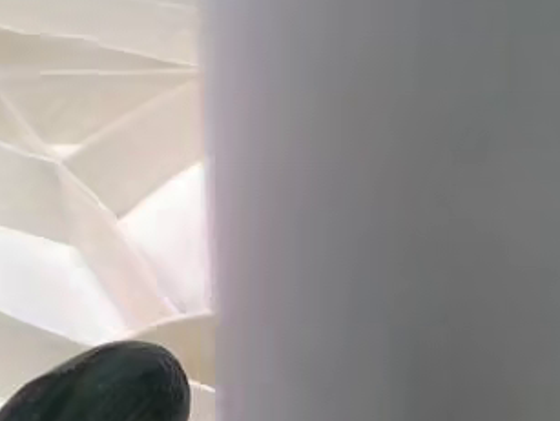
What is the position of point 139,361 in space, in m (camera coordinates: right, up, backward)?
(-0.017, -0.018, -0.088)

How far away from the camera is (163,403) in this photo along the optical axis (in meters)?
0.09

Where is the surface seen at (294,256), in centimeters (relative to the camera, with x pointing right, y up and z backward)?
(0.1, -0.4, -5.6)

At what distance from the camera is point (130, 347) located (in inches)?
3.57

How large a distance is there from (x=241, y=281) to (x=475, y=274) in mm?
19

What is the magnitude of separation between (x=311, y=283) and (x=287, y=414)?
0.01 metres

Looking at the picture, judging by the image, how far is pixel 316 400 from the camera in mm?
60

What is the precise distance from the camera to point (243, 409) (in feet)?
0.21

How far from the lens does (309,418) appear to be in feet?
0.20

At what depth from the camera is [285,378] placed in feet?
0.20

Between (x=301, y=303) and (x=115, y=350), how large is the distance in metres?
0.04

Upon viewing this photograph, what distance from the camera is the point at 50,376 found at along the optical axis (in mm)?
78

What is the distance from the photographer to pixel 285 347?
60mm
